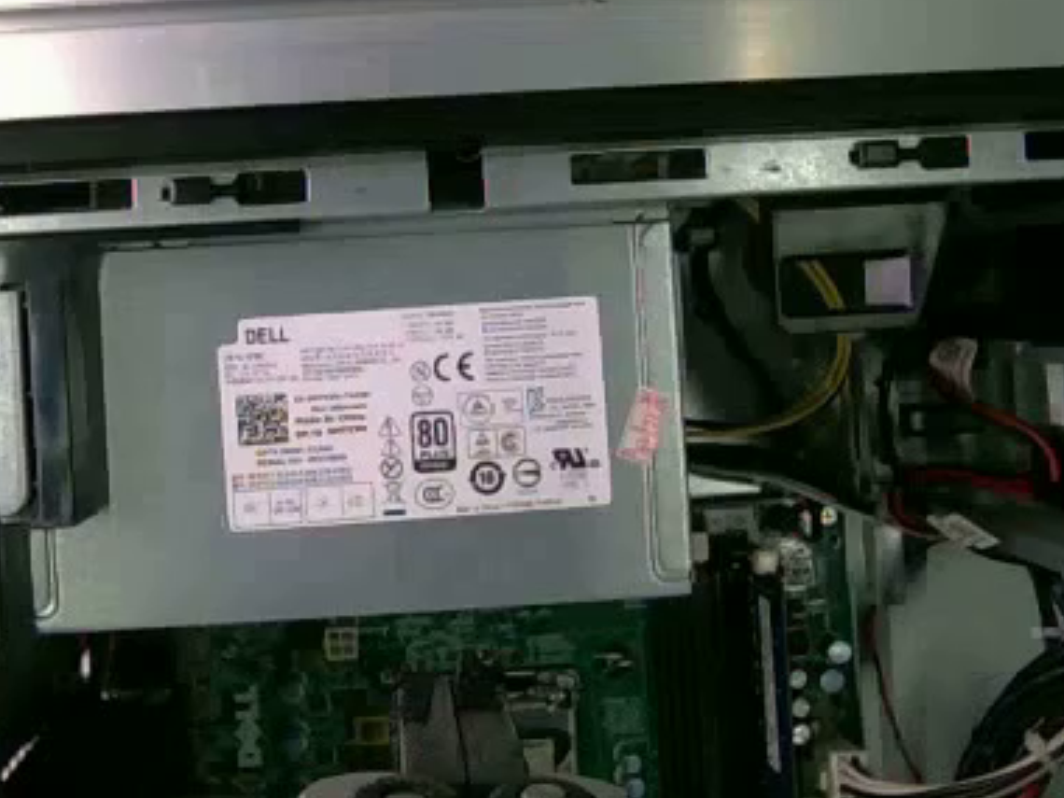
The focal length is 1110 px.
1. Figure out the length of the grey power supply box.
4.6 inches.
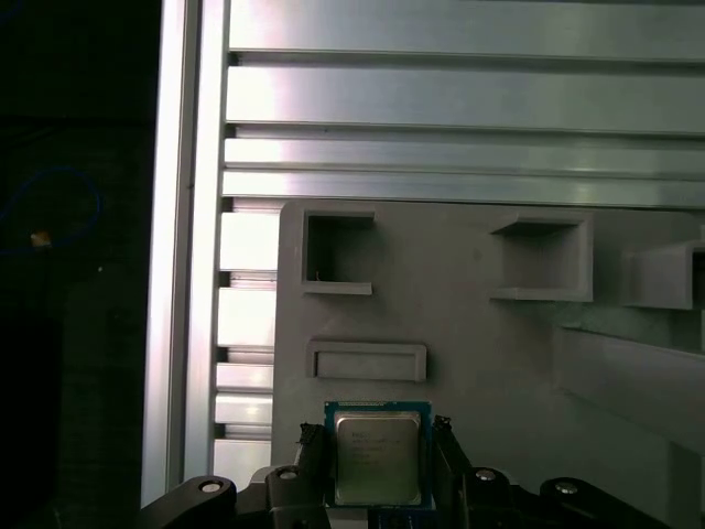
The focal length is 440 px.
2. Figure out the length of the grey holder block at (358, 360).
2.3 inches.
